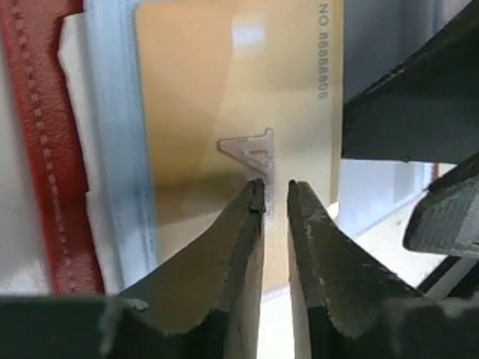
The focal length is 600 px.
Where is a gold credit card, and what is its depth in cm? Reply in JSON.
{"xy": [241, 70], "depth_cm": 14.0}
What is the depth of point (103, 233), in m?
0.136
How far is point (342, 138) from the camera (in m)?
0.165
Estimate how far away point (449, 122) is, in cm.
17.7
